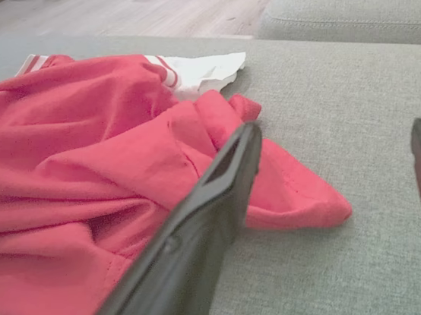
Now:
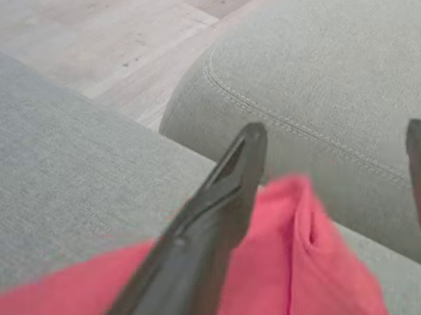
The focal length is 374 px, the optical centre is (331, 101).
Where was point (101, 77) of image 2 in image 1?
hidden
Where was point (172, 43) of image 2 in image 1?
hidden
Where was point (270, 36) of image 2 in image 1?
out of view
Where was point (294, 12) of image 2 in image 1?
out of view
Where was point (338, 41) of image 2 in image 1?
out of view
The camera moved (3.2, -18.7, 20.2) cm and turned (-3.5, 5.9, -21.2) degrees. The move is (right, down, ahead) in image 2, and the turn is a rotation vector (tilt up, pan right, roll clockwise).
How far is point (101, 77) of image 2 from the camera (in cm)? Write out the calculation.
In image 1: hidden, so can't triangulate
Depth by eye ≈ 78.3 cm
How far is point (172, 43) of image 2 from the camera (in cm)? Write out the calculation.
In image 1: hidden, so can't triangulate
Depth by eye ≈ 93.7 cm
